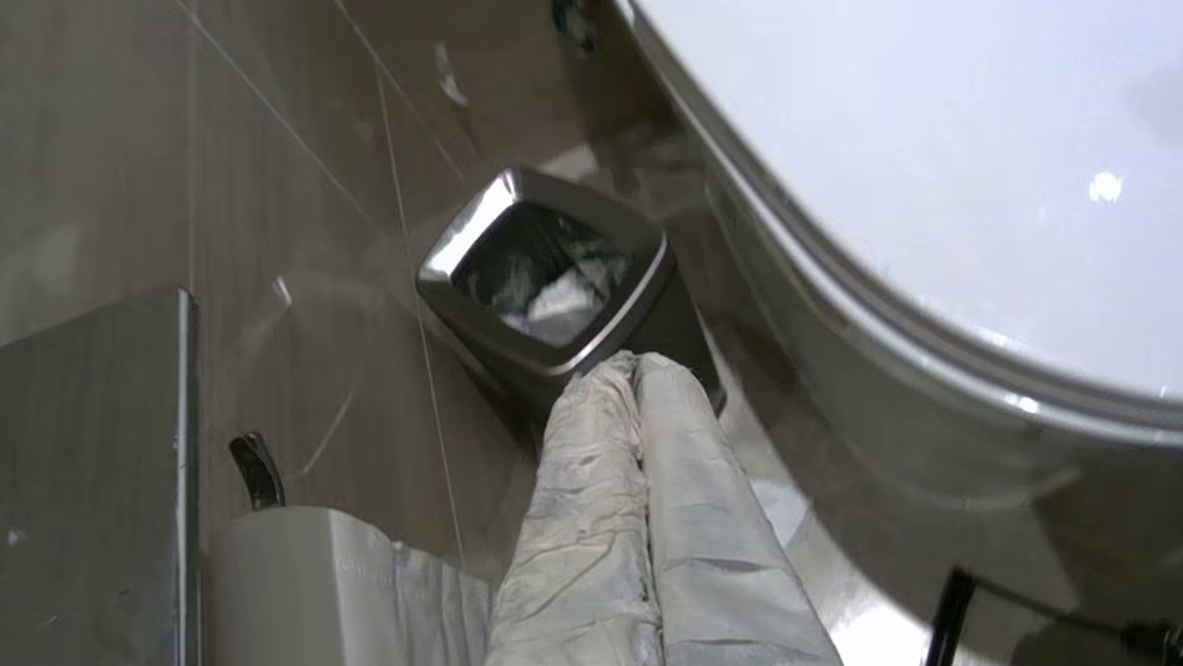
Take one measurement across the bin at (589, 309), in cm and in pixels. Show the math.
Actual span ≈ 19.6 cm
Opposite edges: (503, 388), (666, 239)
Span in pixels = √((666 − 503)² + (388 − 239)²) = 221 px
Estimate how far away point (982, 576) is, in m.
0.765
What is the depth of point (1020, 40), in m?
0.486
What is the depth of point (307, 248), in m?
0.584
